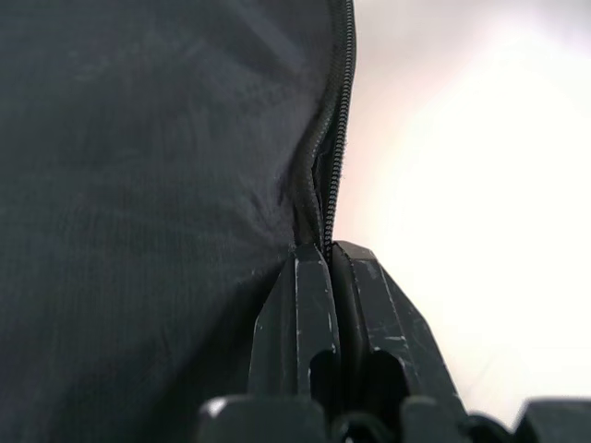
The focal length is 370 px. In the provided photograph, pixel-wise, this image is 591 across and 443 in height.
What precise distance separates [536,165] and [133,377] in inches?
6.76

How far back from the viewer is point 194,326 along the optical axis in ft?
0.290

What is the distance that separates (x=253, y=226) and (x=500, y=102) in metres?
0.147

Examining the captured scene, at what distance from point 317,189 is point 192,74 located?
0.220 feet

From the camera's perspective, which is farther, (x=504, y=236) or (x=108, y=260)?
(x=504, y=236)

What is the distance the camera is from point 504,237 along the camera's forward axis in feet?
0.451

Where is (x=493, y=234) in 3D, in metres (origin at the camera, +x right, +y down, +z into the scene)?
(0.075, 0.004, 0.138)

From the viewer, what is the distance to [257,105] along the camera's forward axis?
12.3cm

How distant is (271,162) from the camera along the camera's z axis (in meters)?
0.112

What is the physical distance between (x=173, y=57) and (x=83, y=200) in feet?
0.220

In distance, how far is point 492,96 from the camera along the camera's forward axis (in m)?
0.177

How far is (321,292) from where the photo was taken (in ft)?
0.228

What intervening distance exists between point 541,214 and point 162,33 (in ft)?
0.546

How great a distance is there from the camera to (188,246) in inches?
3.85

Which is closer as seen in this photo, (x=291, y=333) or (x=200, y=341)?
(x=291, y=333)

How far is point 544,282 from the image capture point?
0.130 metres

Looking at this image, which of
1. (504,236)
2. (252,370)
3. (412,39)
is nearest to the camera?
(252,370)

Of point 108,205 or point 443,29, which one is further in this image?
point 443,29

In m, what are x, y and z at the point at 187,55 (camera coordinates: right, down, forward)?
(-0.040, -0.063, 0.135)

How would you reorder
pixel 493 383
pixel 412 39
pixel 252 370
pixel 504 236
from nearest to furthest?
pixel 252 370
pixel 493 383
pixel 504 236
pixel 412 39

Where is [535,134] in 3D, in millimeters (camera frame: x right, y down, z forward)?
(111, -42, 167)

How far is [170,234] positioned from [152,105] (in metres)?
0.052

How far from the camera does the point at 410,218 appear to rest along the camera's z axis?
13.3cm
